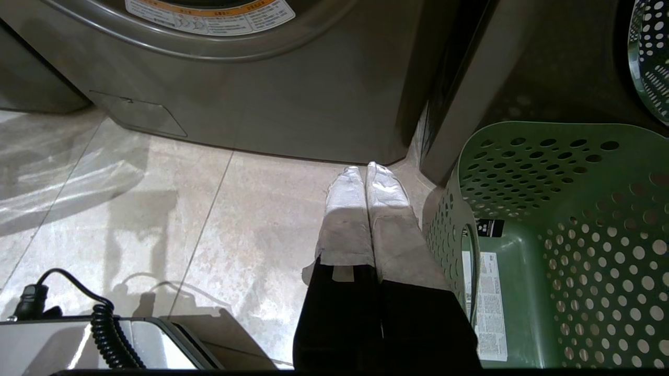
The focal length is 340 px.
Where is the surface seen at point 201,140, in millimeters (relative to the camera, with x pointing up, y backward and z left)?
(106, -743, 298)

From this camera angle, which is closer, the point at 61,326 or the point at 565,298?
the point at 61,326

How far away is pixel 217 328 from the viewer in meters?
0.619

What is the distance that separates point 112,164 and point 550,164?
2.832ft

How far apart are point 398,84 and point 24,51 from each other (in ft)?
2.298

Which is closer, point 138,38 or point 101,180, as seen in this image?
point 138,38

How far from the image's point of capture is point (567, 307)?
56.0cm

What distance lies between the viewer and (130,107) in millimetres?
669

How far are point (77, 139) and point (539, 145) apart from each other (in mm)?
945

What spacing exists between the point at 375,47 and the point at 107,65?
447mm

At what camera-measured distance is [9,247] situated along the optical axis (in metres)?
0.680

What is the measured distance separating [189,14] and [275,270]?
0.456 metres

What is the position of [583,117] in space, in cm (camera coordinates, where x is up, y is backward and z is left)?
(9.0, -42.0, -31.2)

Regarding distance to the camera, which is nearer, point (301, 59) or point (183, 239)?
point (301, 59)

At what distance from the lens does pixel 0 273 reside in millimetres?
659

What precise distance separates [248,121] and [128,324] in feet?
1.284

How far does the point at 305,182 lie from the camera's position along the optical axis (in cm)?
74.1

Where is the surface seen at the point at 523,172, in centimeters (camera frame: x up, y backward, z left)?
(2.4, -50.6, -28.4)

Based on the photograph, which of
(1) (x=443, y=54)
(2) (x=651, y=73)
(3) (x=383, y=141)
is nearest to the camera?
(2) (x=651, y=73)

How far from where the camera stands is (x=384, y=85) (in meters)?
0.491

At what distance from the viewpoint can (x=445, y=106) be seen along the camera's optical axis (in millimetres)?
542

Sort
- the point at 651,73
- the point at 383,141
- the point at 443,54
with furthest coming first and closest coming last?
the point at 383,141, the point at 443,54, the point at 651,73

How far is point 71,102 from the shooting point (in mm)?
766
